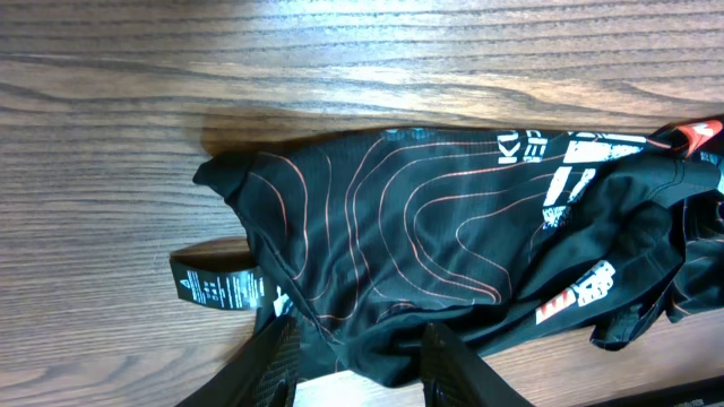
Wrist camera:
Operator: Order the surface at (321, 140) and the surface at (570, 205) by distance to the camera: which is closest?
Robot: The surface at (321, 140) is closer.
Operator: Depth of the surface at (545, 323) from the viewer in centimeters?
Robot: Somewhere near 22.7 cm.
Operator: Estimate how far from the lens the surface at (358, 387) is. Use centimeters.
Robot: The camera is 28.3 cm from the surface at (358, 387).
Operator: From the camera, how far is the surface at (264, 104) in centimeters?
Robot: I'd estimate 14.7 cm.
Operator: Distance from the surface at (570, 205) to the surface at (358, 387) in centimeters?
Robot: Straight line: 20.1 cm.
